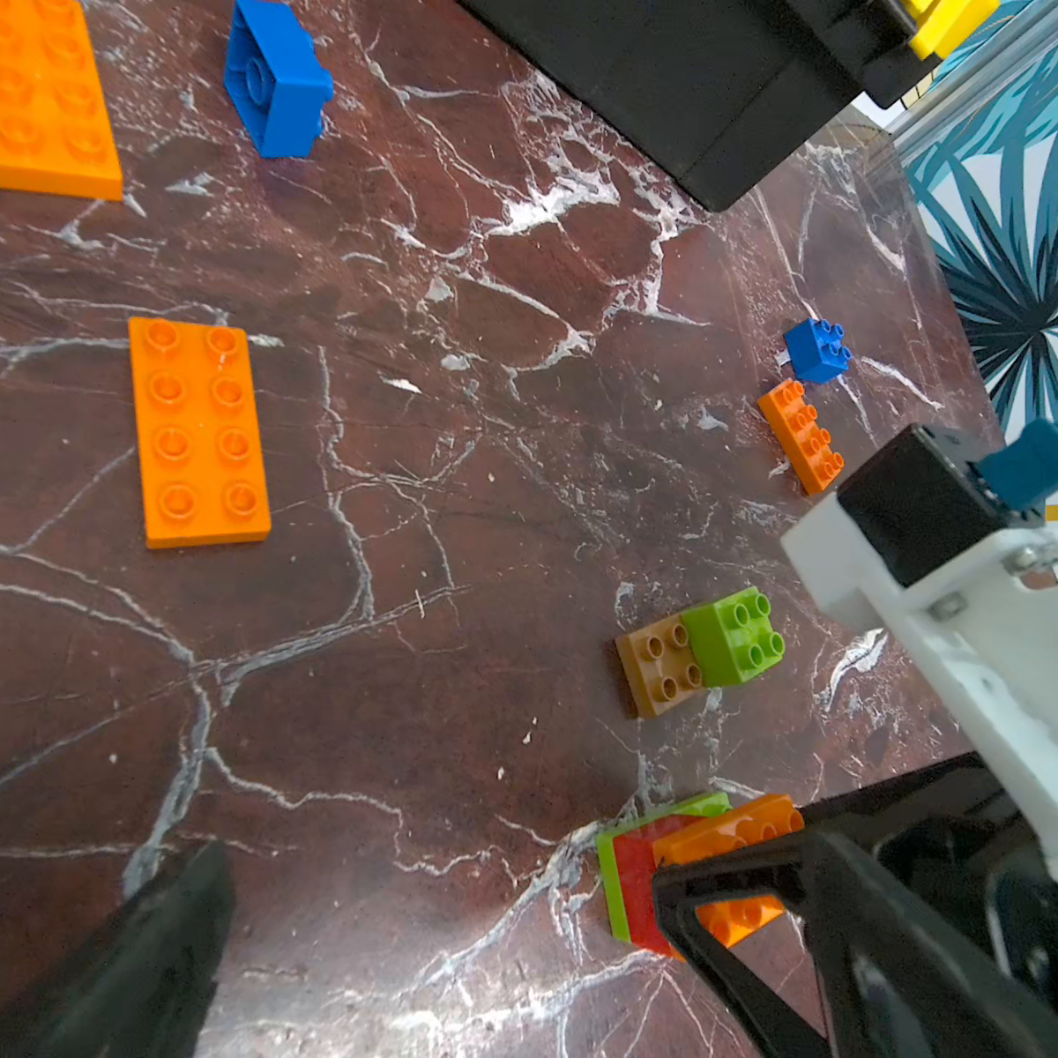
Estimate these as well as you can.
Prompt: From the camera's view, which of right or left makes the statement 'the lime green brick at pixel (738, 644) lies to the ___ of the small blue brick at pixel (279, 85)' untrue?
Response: left

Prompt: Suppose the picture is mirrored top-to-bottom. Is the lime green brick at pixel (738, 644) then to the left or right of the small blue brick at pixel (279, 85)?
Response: right

